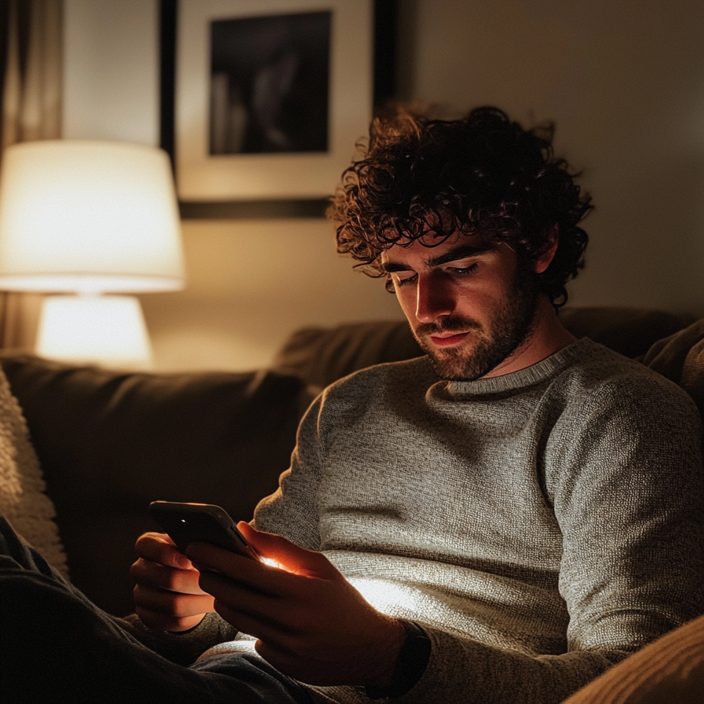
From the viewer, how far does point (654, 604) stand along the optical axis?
81 cm

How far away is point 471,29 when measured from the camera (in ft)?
6.63

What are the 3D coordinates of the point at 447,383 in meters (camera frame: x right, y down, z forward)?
(0.14, 0.05, 1.24)

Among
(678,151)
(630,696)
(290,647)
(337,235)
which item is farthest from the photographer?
(678,151)

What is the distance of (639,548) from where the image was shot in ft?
2.77

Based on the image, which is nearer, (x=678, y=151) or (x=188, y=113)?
(x=678, y=151)

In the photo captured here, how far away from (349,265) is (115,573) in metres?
1.00

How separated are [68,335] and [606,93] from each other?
1.36m

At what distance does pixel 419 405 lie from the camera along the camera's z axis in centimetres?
123

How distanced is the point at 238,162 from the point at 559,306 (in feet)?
4.07

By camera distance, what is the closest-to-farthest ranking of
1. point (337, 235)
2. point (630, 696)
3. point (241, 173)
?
point (630, 696) < point (337, 235) < point (241, 173)

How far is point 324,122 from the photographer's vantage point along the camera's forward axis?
2.16 metres

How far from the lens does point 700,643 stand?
60 cm

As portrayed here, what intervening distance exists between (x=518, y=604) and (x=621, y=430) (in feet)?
0.78

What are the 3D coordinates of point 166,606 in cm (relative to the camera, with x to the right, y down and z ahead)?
(-23, 31, 101)

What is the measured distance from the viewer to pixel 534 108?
77.1 inches

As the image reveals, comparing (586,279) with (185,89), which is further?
(185,89)

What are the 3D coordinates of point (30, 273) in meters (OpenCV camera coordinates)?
(-0.72, -0.18, 1.88)

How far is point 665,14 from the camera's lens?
6.04 ft

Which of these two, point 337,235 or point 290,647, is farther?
point 337,235

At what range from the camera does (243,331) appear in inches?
90.5

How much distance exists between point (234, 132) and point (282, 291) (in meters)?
0.45

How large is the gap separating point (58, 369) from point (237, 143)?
874 millimetres
